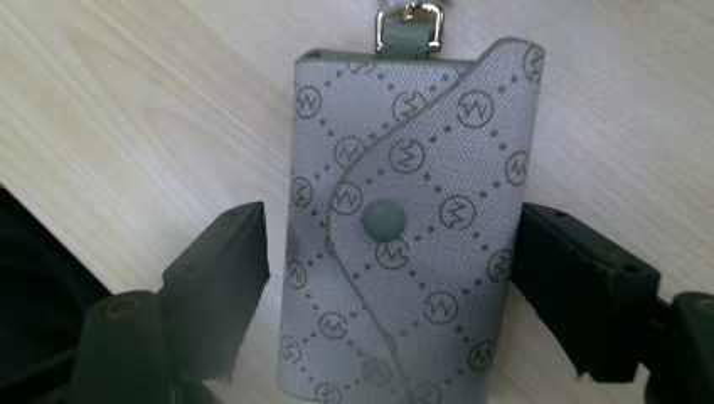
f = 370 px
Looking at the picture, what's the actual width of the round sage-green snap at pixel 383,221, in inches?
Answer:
0.4 inches.
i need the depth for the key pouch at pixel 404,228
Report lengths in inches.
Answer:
3.5 inches.
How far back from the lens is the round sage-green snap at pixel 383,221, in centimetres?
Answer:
8.8 centimetres.
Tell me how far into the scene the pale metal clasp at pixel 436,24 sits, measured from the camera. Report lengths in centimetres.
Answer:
9.9 centimetres.
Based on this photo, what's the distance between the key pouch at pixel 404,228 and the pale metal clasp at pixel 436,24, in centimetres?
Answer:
5.6 centimetres.
